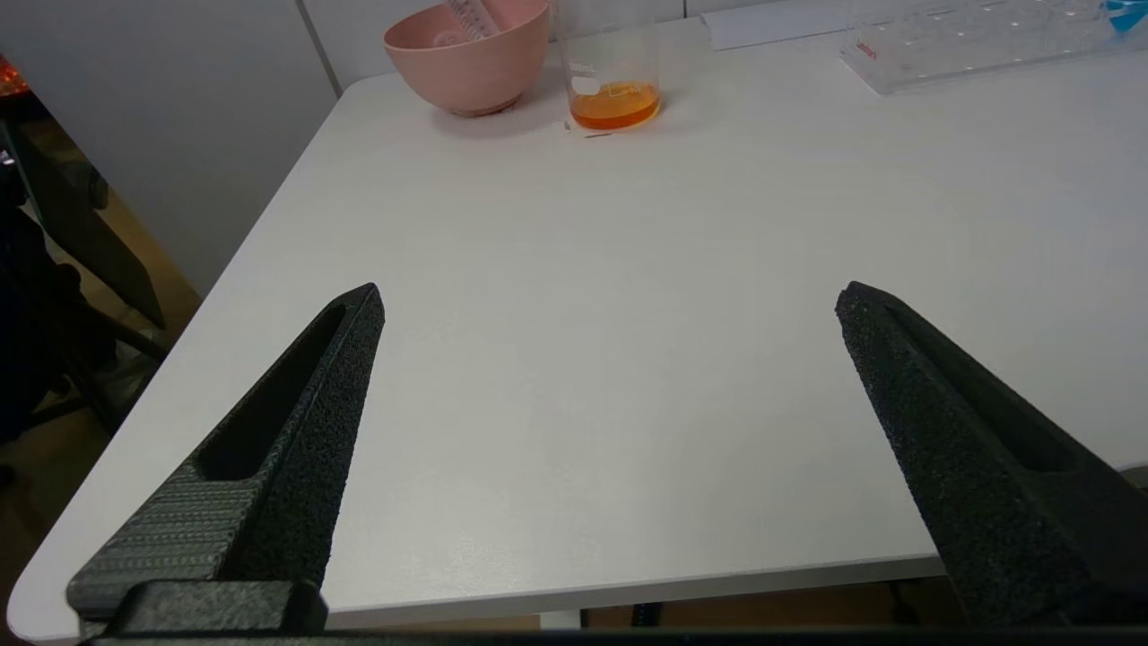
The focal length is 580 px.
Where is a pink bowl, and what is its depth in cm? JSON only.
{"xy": [472, 77], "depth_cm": 47.5}
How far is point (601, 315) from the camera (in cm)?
31.4
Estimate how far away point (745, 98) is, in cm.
45.4
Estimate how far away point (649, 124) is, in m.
0.452
